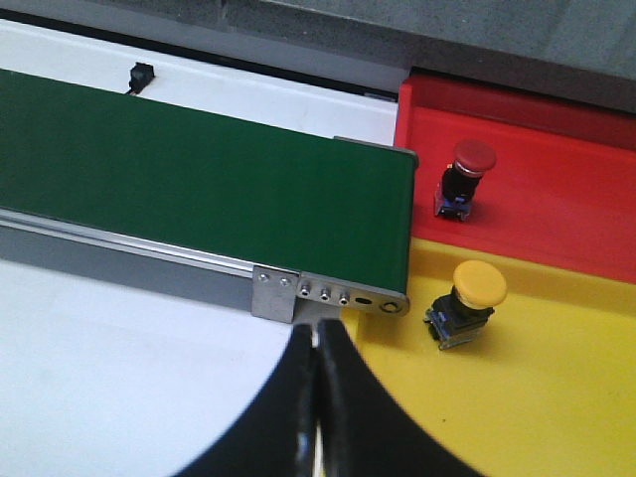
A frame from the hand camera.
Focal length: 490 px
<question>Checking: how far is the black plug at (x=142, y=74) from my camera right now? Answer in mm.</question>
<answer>~560 mm</answer>
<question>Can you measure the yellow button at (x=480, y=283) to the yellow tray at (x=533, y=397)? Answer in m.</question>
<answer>~0.107 m</answer>
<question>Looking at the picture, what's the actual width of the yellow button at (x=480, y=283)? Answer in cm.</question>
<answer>~3.6 cm</answer>
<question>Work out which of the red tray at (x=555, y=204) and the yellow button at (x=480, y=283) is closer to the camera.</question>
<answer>the yellow button</answer>
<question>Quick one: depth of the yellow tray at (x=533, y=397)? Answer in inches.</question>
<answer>~14.8 in</answer>
